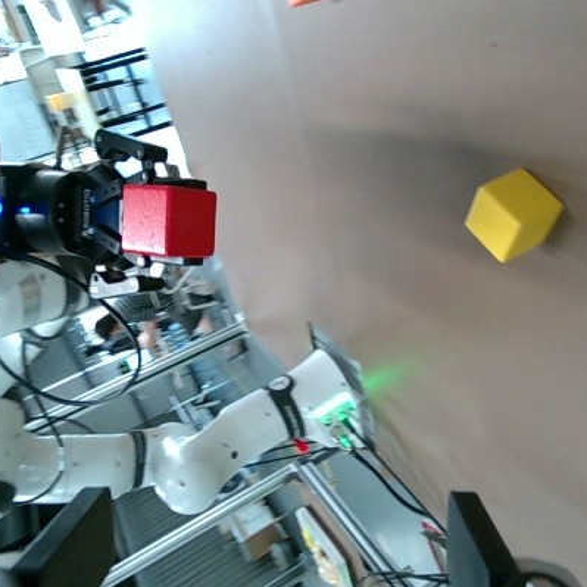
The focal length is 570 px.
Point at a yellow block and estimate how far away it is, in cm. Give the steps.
Location: (512, 216)
Opposite edges: (483, 242), (541, 184)
Apparent size = √((541 − 483)² + (242 − 184)²) = 82 px
Real size ≈ 6.4 cm
Distance = focal length × real size ÷ apparent size = 570 × 6.4 ÷ 82 = 44.5 cm
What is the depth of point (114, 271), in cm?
43.3
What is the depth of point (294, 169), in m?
0.888
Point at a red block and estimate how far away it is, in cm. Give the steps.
Location: (168, 221)
Opposite edges: (122, 220), (215, 220)
Apparent size = 215 − 122 = 93 px
Real size ≈ 6.4 cm
Distance = focal length × real size ÷ apparent size = 570 × 6.4 ÷ 93 = 39.2 cm
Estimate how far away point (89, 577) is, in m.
0.133
